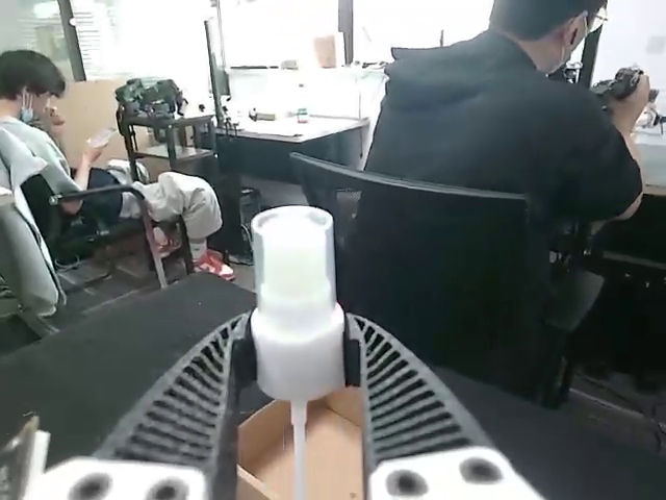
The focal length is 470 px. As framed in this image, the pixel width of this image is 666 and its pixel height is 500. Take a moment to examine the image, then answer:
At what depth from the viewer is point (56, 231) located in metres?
1.813

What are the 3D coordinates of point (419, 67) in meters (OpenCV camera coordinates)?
(0.154, -0.289, 0.769)

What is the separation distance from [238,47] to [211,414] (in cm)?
307.0

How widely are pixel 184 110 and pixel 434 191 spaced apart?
1.864m

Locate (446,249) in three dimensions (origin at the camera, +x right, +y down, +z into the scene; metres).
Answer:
(0.183, 0.007, 0.711)

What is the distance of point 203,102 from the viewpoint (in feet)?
7.884

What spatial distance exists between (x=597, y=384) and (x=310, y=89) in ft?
6.189

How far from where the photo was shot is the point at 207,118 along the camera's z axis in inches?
85.91

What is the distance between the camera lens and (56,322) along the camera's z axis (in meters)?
1.808

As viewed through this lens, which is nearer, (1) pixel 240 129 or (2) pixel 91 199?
(2) pixel 91 199

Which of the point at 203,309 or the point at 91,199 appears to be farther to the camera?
the point at 91,199

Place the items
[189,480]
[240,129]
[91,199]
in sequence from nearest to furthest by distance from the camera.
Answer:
[189,480], [91,199], [240,129]

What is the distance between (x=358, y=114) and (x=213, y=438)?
94.96 inches

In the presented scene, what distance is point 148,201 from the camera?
6.274ft

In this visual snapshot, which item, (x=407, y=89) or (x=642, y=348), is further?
(x=642, y=348)

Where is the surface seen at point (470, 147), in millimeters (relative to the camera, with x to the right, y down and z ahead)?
(216, -145, 701)

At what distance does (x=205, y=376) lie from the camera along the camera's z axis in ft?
0.335

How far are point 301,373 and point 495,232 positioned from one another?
1.978 feet

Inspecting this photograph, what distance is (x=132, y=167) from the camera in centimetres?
219.6

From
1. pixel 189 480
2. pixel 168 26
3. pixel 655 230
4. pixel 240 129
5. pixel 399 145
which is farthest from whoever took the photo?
pixel 168 26

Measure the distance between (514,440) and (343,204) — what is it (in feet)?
1.483

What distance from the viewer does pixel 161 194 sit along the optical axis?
194.9cm

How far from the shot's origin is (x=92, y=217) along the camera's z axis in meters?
1.889
